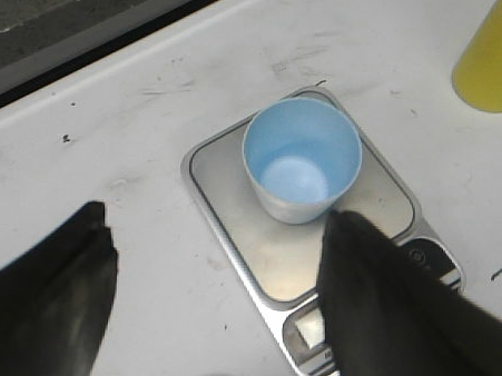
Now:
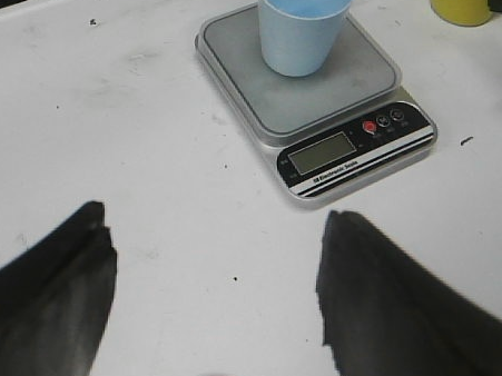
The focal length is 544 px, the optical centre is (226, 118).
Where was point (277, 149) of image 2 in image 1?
[282, 314]
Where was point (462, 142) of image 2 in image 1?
[493, 277]
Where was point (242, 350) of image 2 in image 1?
out of view
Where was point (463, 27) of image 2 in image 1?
[491, 113]
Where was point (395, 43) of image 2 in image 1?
[412, 142]
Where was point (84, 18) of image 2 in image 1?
[55, 133]
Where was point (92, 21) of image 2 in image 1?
[66, 137]
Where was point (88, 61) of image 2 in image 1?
[64, 194]
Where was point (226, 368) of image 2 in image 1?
out of view
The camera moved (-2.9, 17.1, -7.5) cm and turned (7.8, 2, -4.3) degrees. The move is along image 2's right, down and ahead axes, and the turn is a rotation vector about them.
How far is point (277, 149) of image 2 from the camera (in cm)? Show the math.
Match in image 1: (282, 314)
Lens distortion: small
Without the rotation = (282, 314) rotated by (-7.8, -2, 4.3) degrees = (247, 405)
Disparity in y = 405 - 149 = 256 px
Pixels from centre = 405 - 118 = 287 px
Depth = (focal length · move down - pixels from centre · move ahead) / disparity = (544 · 17.1 - 287 · (-7.5)) / 256 = (9302.4 - (-2152.5)) / 256 = 11454.9 / 256 = 44.7 cm
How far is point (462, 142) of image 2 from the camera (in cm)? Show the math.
Match in image 1: (493, 277)
Lens distortion: small
Without the rotation = (493, 277) rotated by (-7.8, -2, 4.3) degrees = (467, 378)
Disparity in y = 378 - 142 = 236 px
Pixels from centre = 378 - 118 = 260 px
Depth = (focal length · move down - pixels from centre · move ahead) / disparity = (544 · 17.1 - 260 · (-7.5)) / 236 = (9302.4 - (-1950)) / 236 = 11252.4 / 236 = 47.7 cm
